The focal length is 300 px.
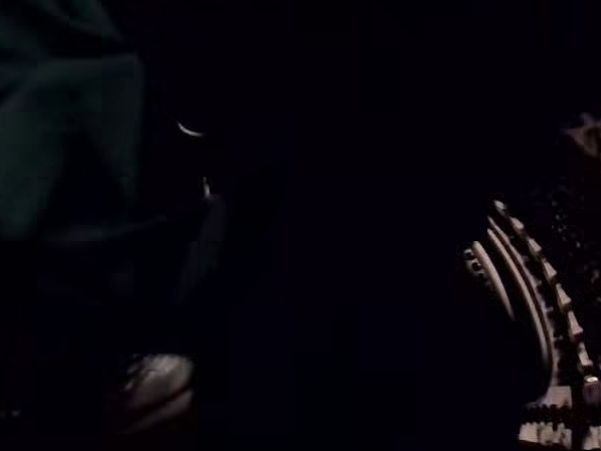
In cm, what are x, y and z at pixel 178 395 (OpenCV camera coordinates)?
(-3.2, 4.4, 7.9)

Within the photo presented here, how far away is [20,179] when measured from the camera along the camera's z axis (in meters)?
0.08

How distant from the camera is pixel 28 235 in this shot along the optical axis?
82 mm

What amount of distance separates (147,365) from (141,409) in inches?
0.57

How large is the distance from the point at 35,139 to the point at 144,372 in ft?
0.23

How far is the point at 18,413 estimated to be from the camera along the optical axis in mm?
87

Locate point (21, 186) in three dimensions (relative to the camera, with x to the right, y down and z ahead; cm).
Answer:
(-7.5, -1.0, 8.2)

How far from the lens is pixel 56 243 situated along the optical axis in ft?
0.27

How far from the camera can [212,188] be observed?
0.10 m

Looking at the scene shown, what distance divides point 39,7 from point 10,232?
6.8 centimetres

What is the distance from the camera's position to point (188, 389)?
0.08 metres

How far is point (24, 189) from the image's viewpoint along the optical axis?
3.24 inches

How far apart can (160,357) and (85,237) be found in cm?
4.0

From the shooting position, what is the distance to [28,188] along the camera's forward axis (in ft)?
0.27

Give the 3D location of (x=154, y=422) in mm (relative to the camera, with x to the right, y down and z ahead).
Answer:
(-33, 44, 68)

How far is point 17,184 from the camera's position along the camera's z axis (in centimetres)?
8.2
